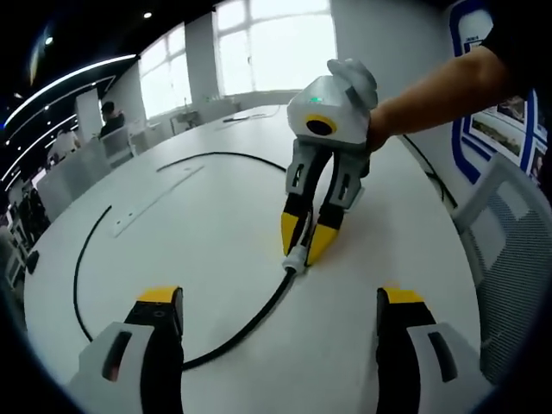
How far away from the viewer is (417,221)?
230 mm

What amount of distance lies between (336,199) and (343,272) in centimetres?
7.9

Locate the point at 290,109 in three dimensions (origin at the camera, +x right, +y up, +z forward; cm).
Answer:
(0.9, 8.6, 14.3)

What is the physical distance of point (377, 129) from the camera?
0.652 ft

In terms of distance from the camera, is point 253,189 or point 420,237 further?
point 253,189

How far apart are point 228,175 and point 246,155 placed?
11.5 cm

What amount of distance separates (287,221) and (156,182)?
0.399 meters

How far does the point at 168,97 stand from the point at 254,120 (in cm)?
318.1

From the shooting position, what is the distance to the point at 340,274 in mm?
179

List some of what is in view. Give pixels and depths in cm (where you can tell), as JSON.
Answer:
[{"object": "cable", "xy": [251, 323]}, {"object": "gland", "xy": [295, 257], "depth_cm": 18.5}]

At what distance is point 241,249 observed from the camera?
216 mm

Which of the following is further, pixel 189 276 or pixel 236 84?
pixel 236 84

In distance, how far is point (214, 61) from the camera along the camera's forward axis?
2.007 meters

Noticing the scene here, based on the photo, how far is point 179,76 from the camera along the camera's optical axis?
7.608ft

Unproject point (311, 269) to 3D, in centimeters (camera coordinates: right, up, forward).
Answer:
(3.5, -6.6, 18.9)

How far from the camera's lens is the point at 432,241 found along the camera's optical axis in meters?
0.194

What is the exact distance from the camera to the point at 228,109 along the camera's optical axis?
236.8 centimetres

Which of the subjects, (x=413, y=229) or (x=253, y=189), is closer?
(x=413, y=229)
